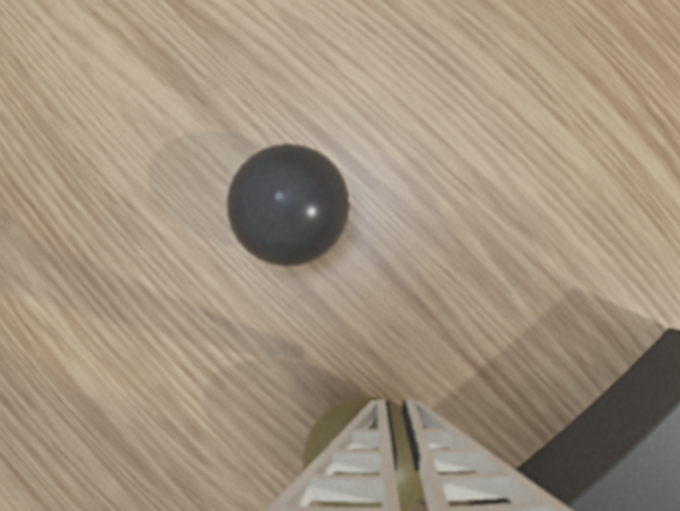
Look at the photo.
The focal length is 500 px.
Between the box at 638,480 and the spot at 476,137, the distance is 13.4 cm.
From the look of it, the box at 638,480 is 13.0 cm from the camera.
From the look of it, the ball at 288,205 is 14.1 cm from the camera.
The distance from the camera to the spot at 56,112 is 18.6 cm.
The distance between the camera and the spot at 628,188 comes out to 17.7 cm.
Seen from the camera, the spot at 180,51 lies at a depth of 18.5 cm.
